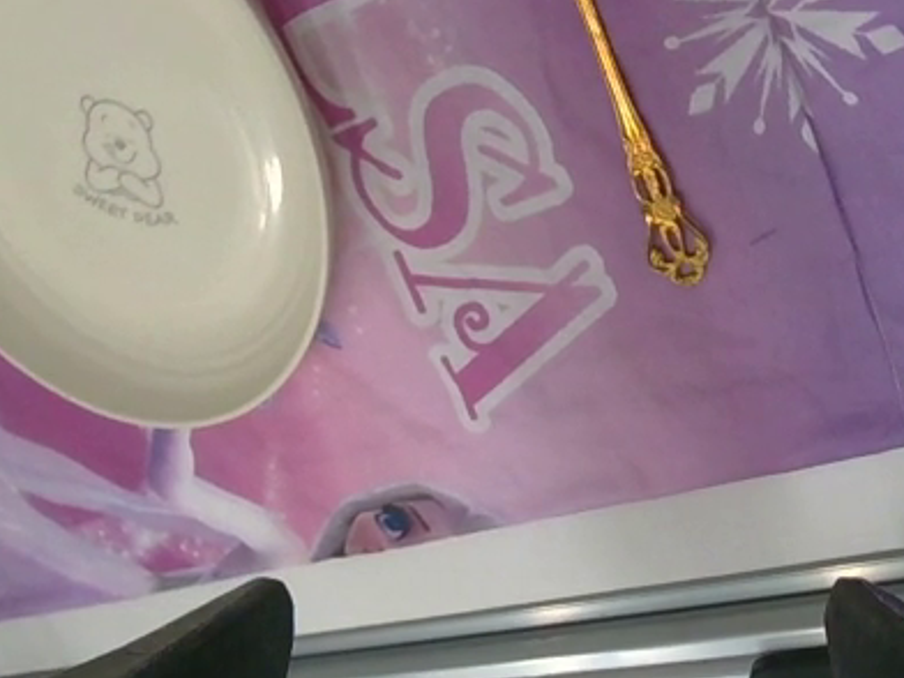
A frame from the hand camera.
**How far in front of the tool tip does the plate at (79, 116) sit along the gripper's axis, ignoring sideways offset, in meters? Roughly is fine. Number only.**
0.23

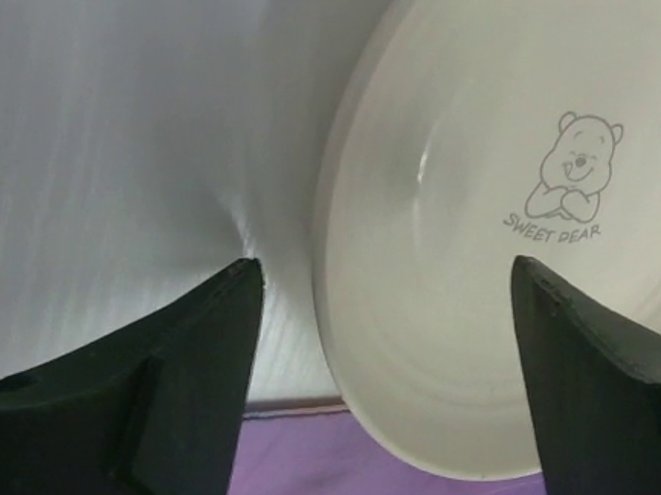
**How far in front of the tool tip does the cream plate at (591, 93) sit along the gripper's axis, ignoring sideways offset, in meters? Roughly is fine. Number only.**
0.06

